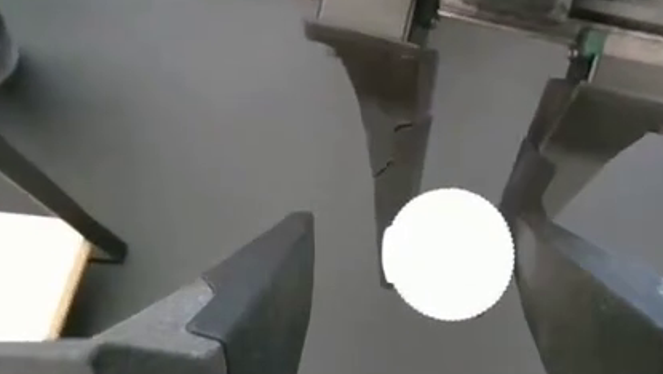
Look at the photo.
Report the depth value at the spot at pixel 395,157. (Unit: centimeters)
14.1cm.
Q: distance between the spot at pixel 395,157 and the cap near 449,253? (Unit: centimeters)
3.7cm.
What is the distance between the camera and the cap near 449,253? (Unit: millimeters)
113mm.
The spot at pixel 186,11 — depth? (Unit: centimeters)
39.3cm.
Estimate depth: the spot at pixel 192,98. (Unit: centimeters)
35.5cm.
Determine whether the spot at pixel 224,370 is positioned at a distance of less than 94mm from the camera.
Yes.
